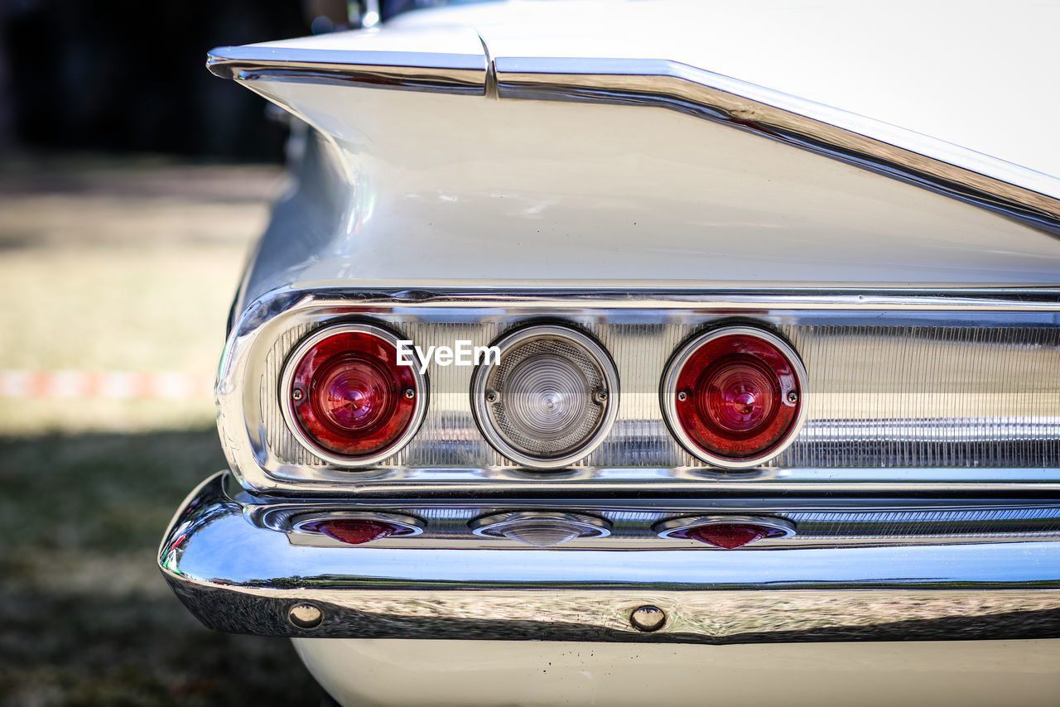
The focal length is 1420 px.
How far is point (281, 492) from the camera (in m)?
1.181
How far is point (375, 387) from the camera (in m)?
1.155
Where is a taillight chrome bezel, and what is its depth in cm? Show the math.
Pixel: (291, 401)
Edge pixels: (288, 355), (411, 439)
Apparent size = sqrt((411 - 288)**2 + (439 - 355)**2) = 149 px
Real size ~ 12.1 cm
Distance from the camera = focal length * real size / apparent size = 1420 * 12.1 / 149 = 115.3 cm
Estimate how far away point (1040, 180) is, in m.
1.114
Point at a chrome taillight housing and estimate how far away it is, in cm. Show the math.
Pixel: (546, 396)
Edge pixels: (484, 435), (609, 356)
Apparent size = sqrt((609 - 484)**2 + (435 - 356)**2) = 148 px
Real size ~ 12.1 cm
Distance from the camera = focal length * real size / apparent size = 1420 * 12.1 / 148 = 116.1 cm
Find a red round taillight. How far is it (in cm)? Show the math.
Pixel: (352, 394)
Edge pixels: (300, 344), (404, 444)
Apparent size = sqrt((404 - 300)**2 + (444 - 344)**2) = 144 px
Real size ~ 11.7 cm
Distance from the camera = focal length * real size / apparent size = 1420 * 11.7 / 144 = 115.4 cm
